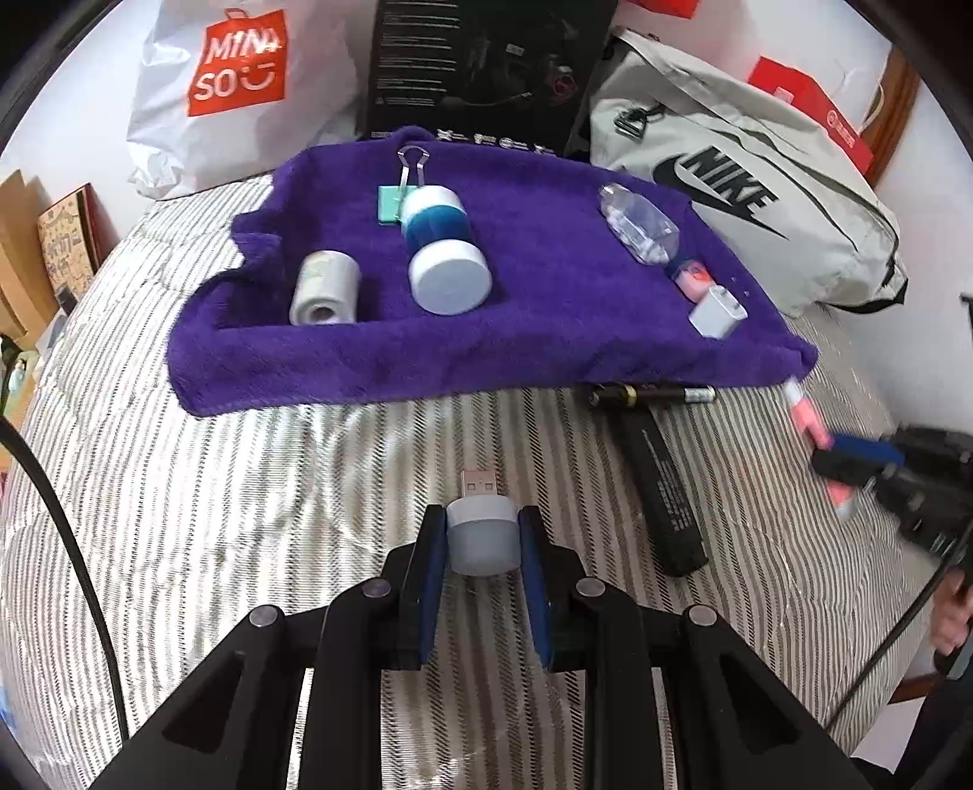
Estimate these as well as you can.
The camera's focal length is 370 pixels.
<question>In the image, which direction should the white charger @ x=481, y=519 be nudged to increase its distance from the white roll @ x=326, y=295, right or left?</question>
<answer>right</answer>
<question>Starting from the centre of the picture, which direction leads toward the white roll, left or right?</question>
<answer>left</answer>
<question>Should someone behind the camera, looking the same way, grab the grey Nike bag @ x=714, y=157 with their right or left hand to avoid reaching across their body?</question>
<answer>right</answer>
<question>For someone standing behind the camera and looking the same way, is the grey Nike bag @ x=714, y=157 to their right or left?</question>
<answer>right</answer>
